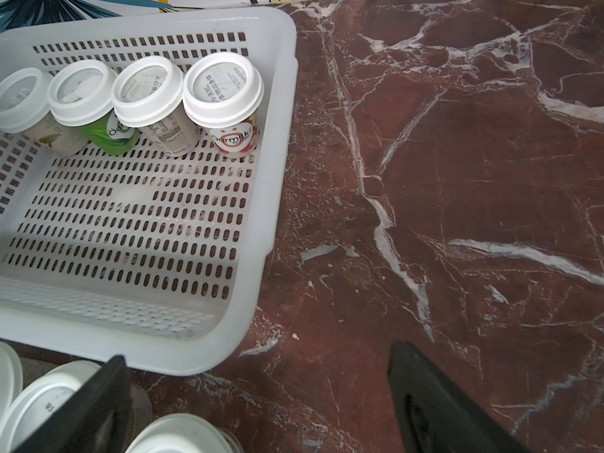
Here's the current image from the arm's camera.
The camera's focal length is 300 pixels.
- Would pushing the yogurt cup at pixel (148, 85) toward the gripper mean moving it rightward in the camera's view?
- yes
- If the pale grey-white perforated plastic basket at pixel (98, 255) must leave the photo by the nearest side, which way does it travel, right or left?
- left
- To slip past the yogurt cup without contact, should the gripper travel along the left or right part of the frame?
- right
